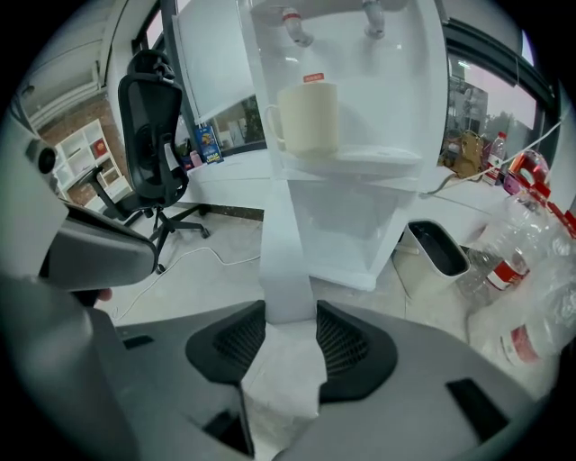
> Depth to the mug @ (306, 118), please. Report lengths in inches.
Around 5.4 in.
> Depth to point (190, 136), please. Report lengths in inches.
Around 34.8 in.
> Depth to point (391, 228), please. Report lengths in inches.
Around 10.9 in.
> Depth to point (239, 313), please. Report lengths in inches.
Around 3.1 in.
> Depth to point (274, 349), please. Report lengths in inches.
Around 13.8 in.
> Depth to point (176, 156), please. Report lengths in inches.
Around 24.8 in.
> Compute the depth of point (381, 151) in camera coordinates. Report lengths in inches.
Around 6.4 in.
> What's the distance from my viewpoint to point (337, 242)? Report lengths in inches.
Around 20.4 in.
